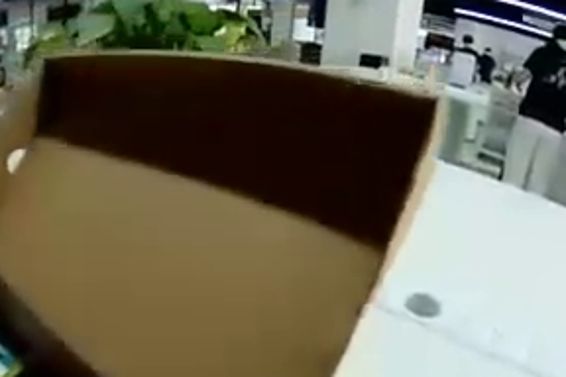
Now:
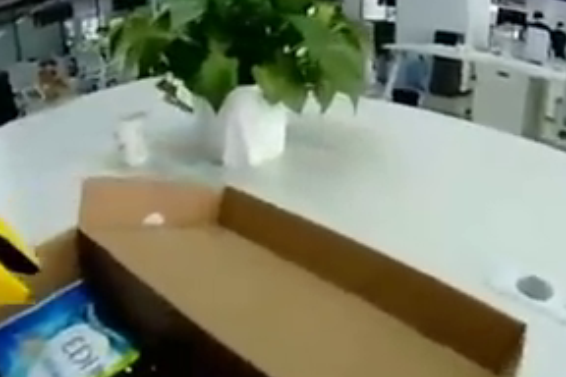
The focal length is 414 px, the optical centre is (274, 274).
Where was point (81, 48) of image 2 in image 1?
[11, 57]
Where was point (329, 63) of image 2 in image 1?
hidden
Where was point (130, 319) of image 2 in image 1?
[14, 334]
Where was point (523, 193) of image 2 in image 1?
[424, 212]
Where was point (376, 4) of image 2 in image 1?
[305, 26]
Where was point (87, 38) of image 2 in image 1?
[18, 47]
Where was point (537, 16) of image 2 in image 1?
[466, 41]
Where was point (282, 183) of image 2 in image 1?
hidden
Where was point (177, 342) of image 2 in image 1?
[49, 356]
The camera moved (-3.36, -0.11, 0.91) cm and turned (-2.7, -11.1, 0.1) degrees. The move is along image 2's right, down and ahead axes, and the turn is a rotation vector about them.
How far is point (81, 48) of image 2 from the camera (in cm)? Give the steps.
Match in image 1: (11, 57)
Lens distortion: too large to triangulate
Depth ~ 502.9 cm
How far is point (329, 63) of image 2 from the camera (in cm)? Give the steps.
Match in image 1: hidden, so can't triangulate
Depth ~ 50.1 cm
